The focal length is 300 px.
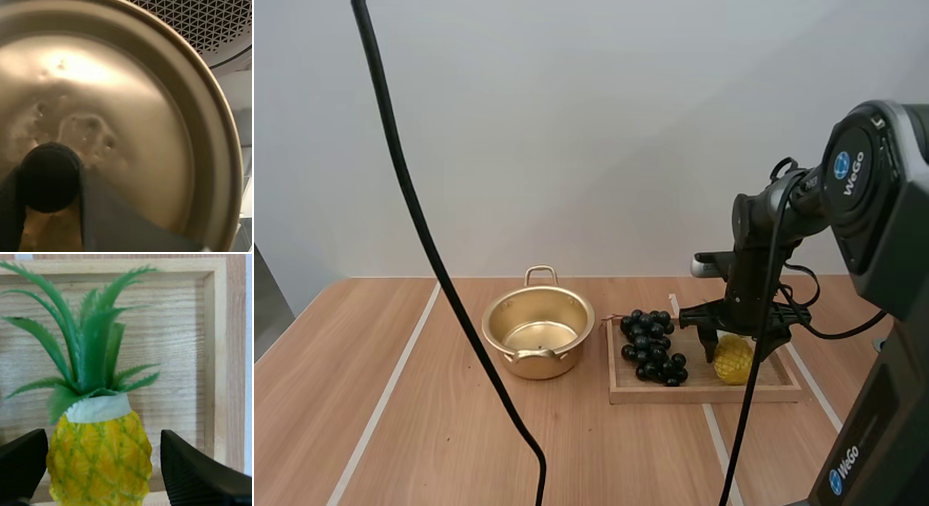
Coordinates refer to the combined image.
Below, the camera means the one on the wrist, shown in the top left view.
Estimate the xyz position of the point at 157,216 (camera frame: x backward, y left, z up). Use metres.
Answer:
(-0.148, -0.014, -0.042)

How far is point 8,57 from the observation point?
0.138m

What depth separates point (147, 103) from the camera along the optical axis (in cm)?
14.8

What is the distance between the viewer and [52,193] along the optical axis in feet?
0.403

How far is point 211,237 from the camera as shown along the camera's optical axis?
14.7cm

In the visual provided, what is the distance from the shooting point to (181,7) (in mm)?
1124

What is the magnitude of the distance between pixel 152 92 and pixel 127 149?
30mm

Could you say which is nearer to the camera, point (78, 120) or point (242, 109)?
point (78, 120)

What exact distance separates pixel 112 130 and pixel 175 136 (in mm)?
31

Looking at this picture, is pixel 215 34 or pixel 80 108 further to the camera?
pixel 215 34

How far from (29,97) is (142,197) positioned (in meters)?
0.071

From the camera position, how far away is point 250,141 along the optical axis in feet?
6.433

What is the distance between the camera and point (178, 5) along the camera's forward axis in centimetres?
111.3

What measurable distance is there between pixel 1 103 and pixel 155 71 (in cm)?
7.6

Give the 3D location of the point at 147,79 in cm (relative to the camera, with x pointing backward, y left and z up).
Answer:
(-14.8, -1.0, 2.3)

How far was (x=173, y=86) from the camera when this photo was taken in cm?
14.8

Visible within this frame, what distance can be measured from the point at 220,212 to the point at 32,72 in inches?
4.30

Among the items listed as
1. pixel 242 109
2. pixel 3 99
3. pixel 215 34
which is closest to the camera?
pixel 3 99

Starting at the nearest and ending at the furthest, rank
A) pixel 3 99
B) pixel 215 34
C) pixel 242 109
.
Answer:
pixel 3 99
pixel 215 34
pixel 242 109

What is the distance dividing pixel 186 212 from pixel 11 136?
3.57 inches

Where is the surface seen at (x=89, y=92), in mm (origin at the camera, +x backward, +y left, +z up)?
(-143, 17, 16)

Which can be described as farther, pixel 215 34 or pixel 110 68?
pixel 215 34

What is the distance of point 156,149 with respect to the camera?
0.149 metres
